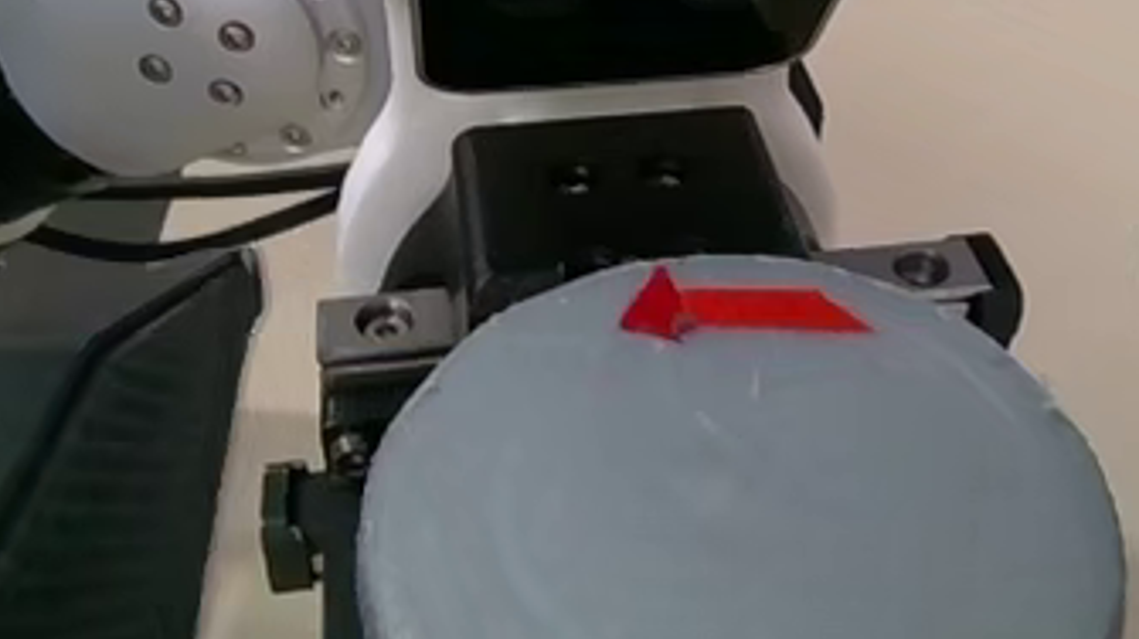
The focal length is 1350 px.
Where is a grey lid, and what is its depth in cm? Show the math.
Location: (746, 613)
Edge pixels: (362, 603), (1120, 603)
Apparent size = 1120 - 362 = 758 px
Physical size ≈ 4.1 cm
Distance = focal length · physical size / apparent size = 1350 · 4.1 / 758 = 7.3 cm
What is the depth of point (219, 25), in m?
0.21
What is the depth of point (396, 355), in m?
0.14
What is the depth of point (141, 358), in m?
0.08
